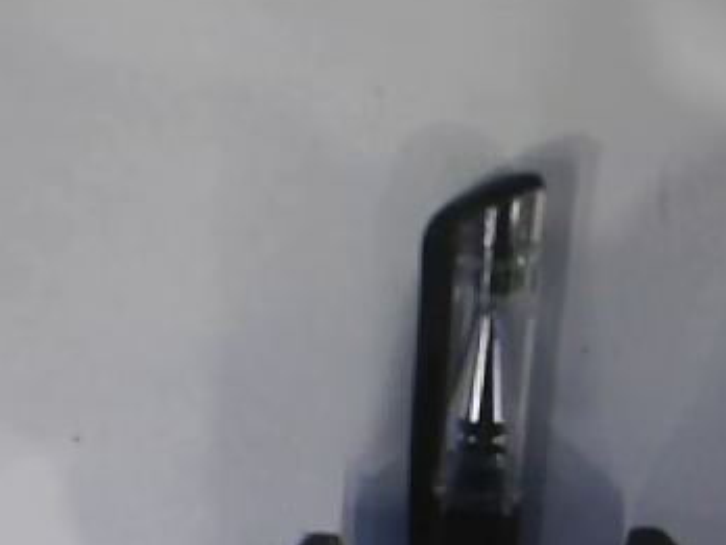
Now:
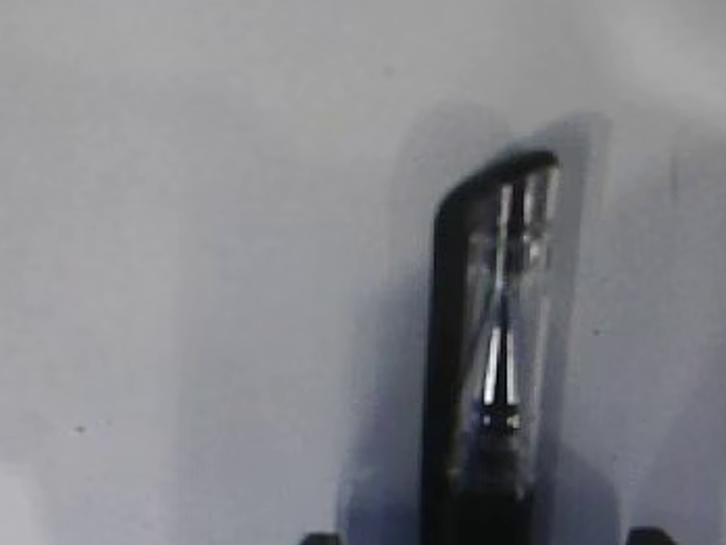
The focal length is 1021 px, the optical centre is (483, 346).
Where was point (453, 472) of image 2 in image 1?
[439, 490]
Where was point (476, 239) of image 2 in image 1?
[462, 260]
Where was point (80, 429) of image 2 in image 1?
[77, 436]
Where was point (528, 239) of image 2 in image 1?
[514, 259]
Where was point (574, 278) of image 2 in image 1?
[563, 298]
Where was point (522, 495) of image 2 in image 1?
[508, 512]
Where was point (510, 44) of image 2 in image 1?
[498, 65]
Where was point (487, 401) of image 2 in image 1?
[472, 421]
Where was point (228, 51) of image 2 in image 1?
[220, 69]
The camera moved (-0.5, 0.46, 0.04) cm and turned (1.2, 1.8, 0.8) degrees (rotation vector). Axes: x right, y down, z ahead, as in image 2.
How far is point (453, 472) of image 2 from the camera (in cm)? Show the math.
Match in image 1: (439, 490)
Lens distortion: small
Corrected for the turn = (439, 490) rotated by (-1.2, -1.8, -0.8) degrees = (409, 513)
Shift in x = 409 - 453 = -44 px
Pixels from centre = 409 - 483 = -74 px
Depth = (focal length * move right - pixels from centre * move ahead) / shift = (1021 * (-0.5) - (-74) * 0.04) / (-44) = (-510.5 - (-2.96)) / (-44) = -507.54 / (-44) = 11.5 cm
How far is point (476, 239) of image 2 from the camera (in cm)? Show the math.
Match in image 1: (462, 260)
Lens distortion: small
Corrected for the turn = (462, 260) rotated by (-1.2, -1.8, -0.8) degrees = (429, 282)
Shift in x = 429 - 476 = -47 px
Pixels from centre = 429 - 483 = -54 px
Depth = (focal length * move right - pixels from centre * move ahead) / shift = (1021 * (-0.5) - (-54) * 0.04) / (-47) = (-510.5 - (-2.16)) / (-47) = -508.34 / (-47) = 10.8 cm
